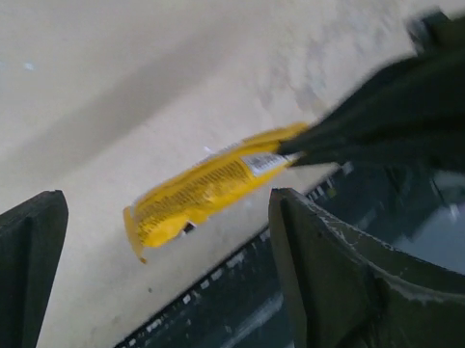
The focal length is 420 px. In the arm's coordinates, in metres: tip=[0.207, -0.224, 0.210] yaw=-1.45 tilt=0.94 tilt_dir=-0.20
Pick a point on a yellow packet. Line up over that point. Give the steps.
Yellow packet: pixel (203, 191)
Going straight down, the gripper lands at: (80, 167)
Gap right in the picture ≈ 0.041 m
Gap up in the picture ≈ -0.006 m
Picture right, in the arm's axes = (cos(yaw), sin(yaw)) = (cos(-1.45), sin(-1.45)) = (0.121, -0.993)
Picture up, in the arm's axes = (-sin(yaw), cos(yaw)) = (0.993, 0.121)
Move = gap right × picture right + gap up × picture up = 0.041 × (0.121, -0.993) + (-0.006) × (0.993, 0.121) = (-0.001, -0.041) m
Goal = tip + move = (0.207, -0.224) + (-0.001, -0.041) = (0.206, -0.265) m
Length of the move = √((-0.001)² + (-0.041)²) = 0.041 m
Lined up before moving (within 0.02 m)? 0.041 ≥ 0.02, so no
